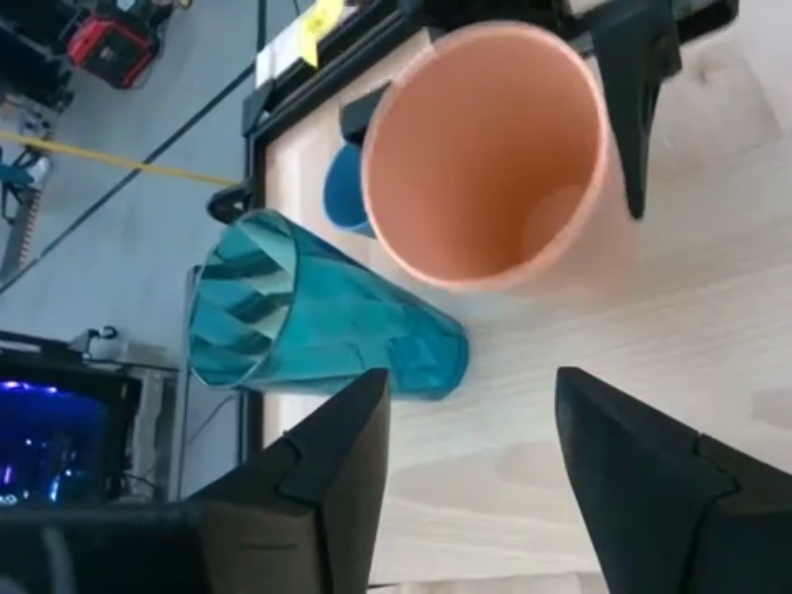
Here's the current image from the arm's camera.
Question: Which is safer from a crop that removes the top part of the photo, the blue cup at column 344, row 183 or the tall teal translucent faceted tumbler?
Answer: the tall teal translucent faceted tumbler

Question: If the tall teal translucent faceted tumbler is ranked as more distant from the camera than the blue cup, is that ranking correct or wrong?
Answer: wrong

Question: Moving your eyes upward from the bottom of the picture, which do you hit first: the blue cup or the tall teal translucent faceted tumbler?
Answer: the tall teal translucent faceted tumbler

